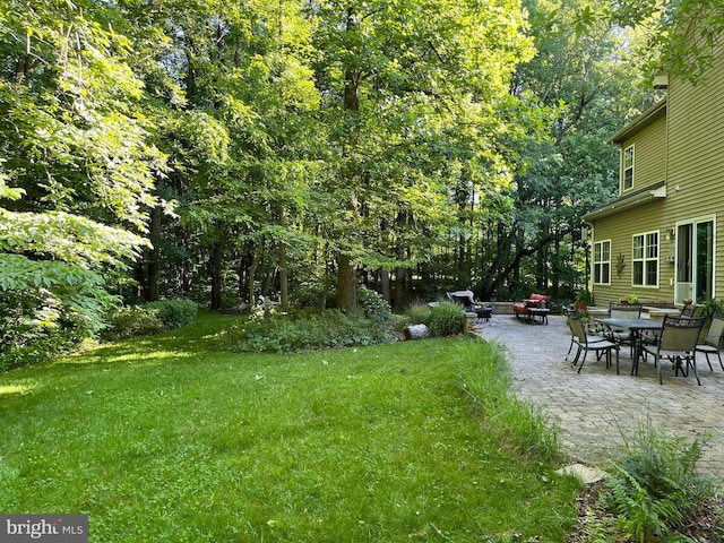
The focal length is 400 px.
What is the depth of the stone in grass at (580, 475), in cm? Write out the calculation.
Endpoints: (555, 471), (604, 476)
True size ≈ 36.0 cm
Size in pixels = √((604 − 555)² + (476 − 471)²) = 49 px
Distance from the camera = focal length × true size / size in pixels = 400 × 36.0 / 49 = 293.9 cm
